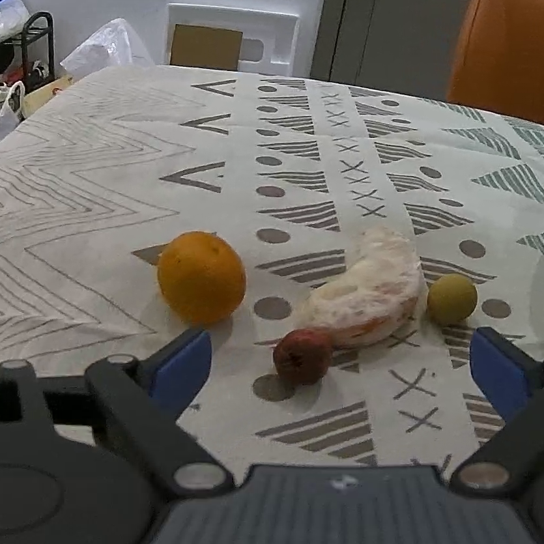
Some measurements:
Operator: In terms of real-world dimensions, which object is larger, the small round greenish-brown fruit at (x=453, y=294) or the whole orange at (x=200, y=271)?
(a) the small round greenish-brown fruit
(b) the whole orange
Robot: (b)
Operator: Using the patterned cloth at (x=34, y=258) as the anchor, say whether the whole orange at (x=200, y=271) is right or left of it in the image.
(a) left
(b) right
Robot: (b)
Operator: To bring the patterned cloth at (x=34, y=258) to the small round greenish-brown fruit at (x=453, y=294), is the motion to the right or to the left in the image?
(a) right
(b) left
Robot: (a)
